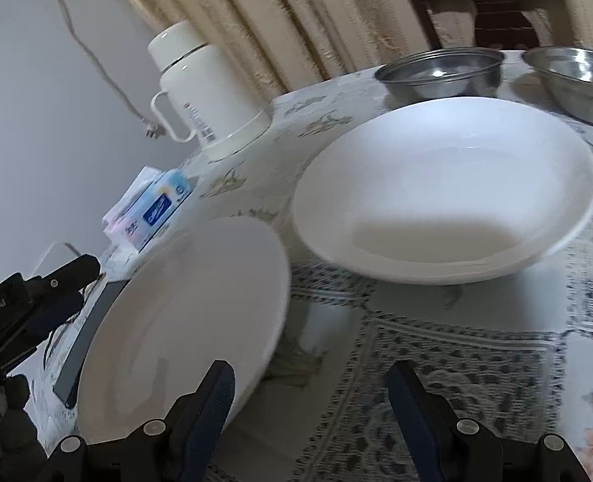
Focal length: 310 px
The offset in depth of the spot at (177,57) relative to the spot at (305,340) is 0.238m.
The picture puts the spot at (516,79) at a depth of 0.273m.
From where the picture was taken, the spot at (370,324) is about 0.147m away.
The depth of the spot at (124,372) is 0.206m.
Of the spot at (197,190) and the spot at (415,306), the more remote from the camera is the spot at (197,190).
